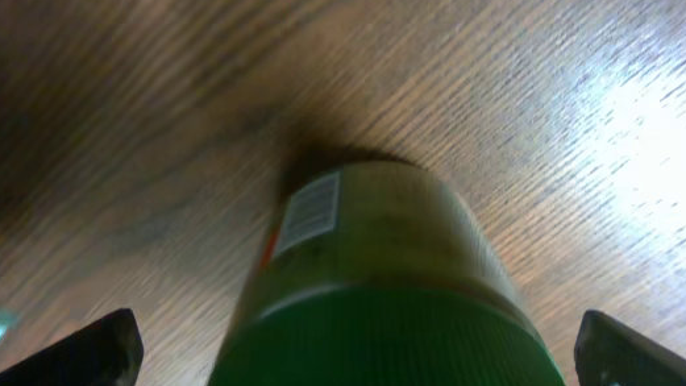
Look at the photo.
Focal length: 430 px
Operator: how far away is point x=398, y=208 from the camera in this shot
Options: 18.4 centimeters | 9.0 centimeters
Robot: 9.0 centimeters
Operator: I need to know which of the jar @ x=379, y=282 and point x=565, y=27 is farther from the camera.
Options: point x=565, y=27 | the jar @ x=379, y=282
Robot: point x=565, y=27
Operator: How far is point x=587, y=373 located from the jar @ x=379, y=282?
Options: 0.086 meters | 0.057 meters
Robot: 0.057 meters
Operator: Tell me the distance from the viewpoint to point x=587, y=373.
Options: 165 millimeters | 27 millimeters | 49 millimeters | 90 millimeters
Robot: 90 millimeters
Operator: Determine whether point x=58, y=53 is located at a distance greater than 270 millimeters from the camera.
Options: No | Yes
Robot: No
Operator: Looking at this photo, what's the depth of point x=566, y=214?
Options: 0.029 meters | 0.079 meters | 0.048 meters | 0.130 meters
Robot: 0.130 meters
